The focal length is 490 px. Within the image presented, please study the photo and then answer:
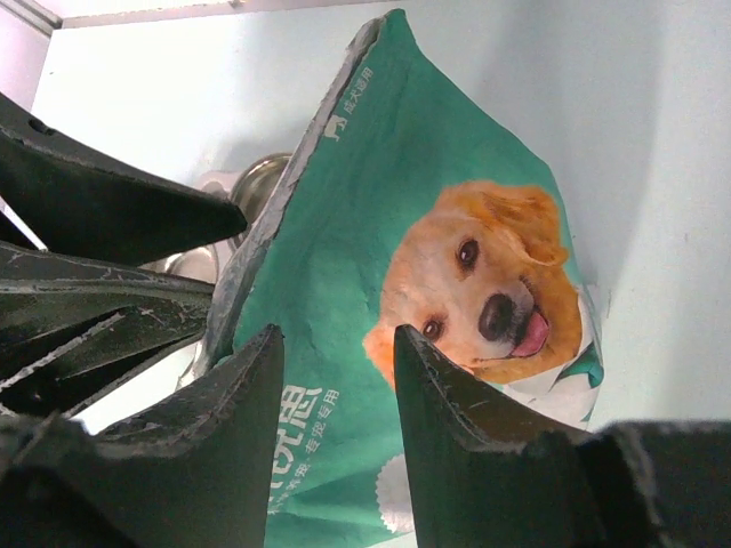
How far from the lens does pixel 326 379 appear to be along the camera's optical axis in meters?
0.21

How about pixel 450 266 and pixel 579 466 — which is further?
pixel 450 266

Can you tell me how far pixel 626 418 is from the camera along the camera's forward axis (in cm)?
42.5

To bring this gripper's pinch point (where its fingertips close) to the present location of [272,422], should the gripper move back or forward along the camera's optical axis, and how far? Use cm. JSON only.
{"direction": "back", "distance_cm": 2.6}

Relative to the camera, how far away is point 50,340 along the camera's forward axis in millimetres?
145

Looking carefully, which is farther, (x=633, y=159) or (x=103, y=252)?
(x=633, y=159)

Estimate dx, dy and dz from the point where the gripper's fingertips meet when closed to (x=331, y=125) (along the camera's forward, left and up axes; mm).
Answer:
(11, 2, 67)

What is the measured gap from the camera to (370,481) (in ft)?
0.79

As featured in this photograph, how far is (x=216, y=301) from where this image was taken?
15.4 cm

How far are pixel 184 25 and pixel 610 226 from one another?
613 millimetres

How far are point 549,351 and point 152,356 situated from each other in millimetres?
191

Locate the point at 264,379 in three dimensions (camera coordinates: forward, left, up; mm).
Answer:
(111, 23, -24)

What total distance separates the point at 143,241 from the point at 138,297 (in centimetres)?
5.7

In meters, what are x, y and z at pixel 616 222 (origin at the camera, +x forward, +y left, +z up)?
(0.454, -0.225, 0.047)

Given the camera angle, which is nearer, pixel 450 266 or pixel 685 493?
pixel 685 493

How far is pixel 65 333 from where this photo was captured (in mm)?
145

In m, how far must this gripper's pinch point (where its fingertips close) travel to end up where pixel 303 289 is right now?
0.04

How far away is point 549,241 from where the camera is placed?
250 millimetres

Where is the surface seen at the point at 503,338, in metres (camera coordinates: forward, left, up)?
(0.245, -0.067, -0.032)

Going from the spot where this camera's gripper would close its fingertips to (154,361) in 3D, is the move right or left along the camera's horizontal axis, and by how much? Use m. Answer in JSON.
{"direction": "left", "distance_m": 0.063}

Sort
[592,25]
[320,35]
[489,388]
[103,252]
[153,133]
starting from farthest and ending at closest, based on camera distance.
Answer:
[153,133], [320,35], [592,25], [103,252], [489,388]

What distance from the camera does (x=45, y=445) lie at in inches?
1.39

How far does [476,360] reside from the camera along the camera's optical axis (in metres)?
0.24

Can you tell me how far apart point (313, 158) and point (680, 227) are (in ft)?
1.31

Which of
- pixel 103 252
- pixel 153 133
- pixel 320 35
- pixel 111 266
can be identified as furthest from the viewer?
pixel 153 133

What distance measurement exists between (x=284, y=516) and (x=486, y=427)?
0.18m

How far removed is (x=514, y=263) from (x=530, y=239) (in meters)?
0.01
